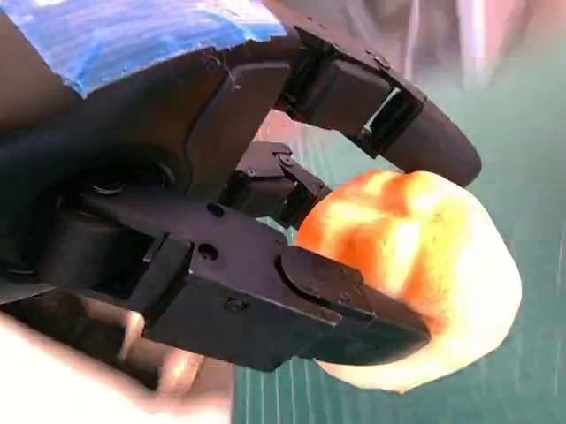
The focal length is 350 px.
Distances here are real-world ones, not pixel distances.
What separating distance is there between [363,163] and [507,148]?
102mm

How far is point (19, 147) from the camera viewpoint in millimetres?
49

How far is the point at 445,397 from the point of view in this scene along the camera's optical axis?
0.514ft

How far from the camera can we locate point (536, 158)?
0.719ft

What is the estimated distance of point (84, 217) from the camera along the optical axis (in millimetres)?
55

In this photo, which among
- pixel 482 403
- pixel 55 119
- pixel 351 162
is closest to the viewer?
pixel 55 119

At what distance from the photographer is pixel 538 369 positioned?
0.149 metres

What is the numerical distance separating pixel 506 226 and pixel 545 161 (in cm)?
5.7

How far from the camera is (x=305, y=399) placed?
18.3cm

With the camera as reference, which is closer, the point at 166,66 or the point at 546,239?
the point at 166,66

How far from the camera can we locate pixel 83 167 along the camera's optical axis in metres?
0.057

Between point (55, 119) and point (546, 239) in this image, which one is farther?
point (546, 239)

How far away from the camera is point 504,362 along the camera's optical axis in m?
0.156

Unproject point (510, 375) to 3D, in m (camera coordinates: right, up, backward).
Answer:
(0.101, -0.072, -0.152)

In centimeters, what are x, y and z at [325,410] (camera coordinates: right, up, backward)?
(2.2, -10.0, -17.5)

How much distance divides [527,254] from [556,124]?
10.9 centimetres

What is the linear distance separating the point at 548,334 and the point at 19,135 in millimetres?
202

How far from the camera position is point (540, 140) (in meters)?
0.226

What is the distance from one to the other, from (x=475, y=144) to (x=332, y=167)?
0.111 m

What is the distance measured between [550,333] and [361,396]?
91 mm

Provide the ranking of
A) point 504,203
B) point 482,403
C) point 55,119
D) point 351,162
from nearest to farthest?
point 55,119
point 482,403
point 504,203
point 351,162

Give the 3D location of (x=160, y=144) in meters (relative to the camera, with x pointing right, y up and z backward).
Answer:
(-0.022, 0.013, -0.064)

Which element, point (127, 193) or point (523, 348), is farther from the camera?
point (523, 348)
